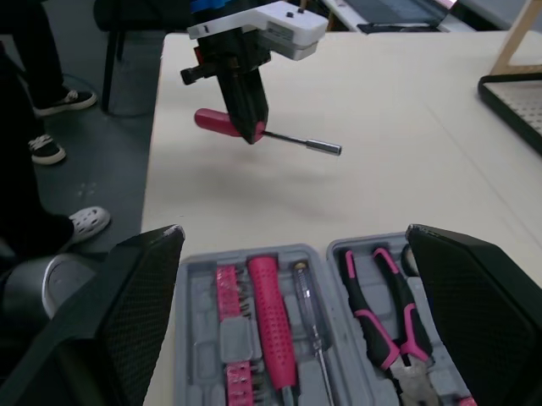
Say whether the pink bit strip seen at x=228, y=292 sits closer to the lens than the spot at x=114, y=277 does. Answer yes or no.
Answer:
No
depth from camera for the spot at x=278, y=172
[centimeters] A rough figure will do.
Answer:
Approx. 38 cm
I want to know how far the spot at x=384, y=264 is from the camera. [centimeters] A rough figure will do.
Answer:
Approx. 29 cm
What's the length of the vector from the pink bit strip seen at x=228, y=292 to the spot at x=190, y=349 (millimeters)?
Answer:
Approx. 49 mm
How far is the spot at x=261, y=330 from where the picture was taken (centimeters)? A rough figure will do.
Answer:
Approx. 24 cm
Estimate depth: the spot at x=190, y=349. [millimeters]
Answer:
Approx. 238 mm
